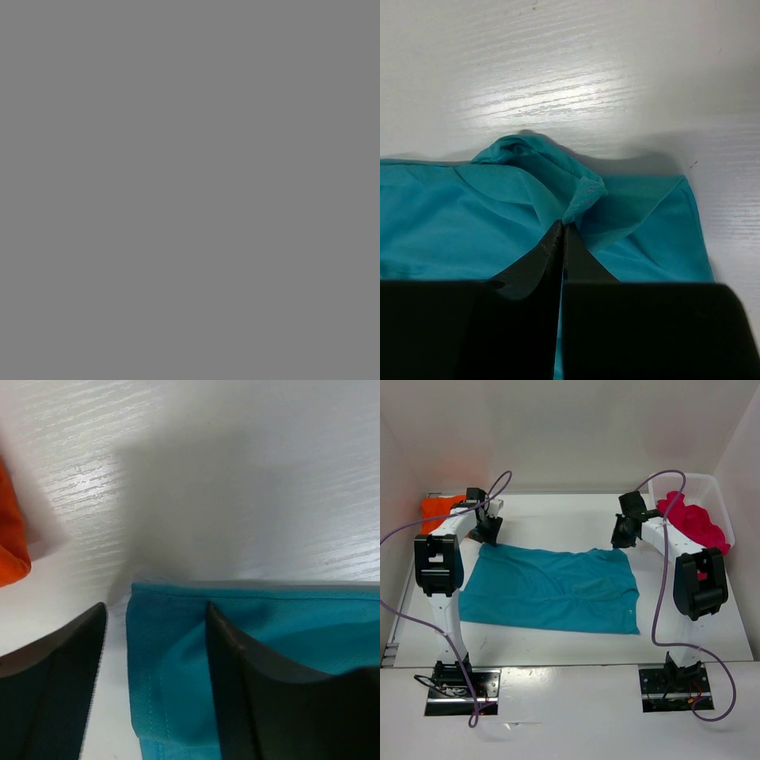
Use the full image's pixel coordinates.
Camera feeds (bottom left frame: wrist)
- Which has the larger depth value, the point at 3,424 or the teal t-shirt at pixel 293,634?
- the teal t-shirt at pixel 293,634
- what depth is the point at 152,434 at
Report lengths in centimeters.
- 11.9 cm
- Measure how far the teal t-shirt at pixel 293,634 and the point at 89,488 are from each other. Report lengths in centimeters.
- 11.3 cm
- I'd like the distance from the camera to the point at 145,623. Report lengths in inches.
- 5.7 in
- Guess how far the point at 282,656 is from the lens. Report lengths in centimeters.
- 8.7 cm
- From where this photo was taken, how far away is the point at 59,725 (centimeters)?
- 8.5 cm
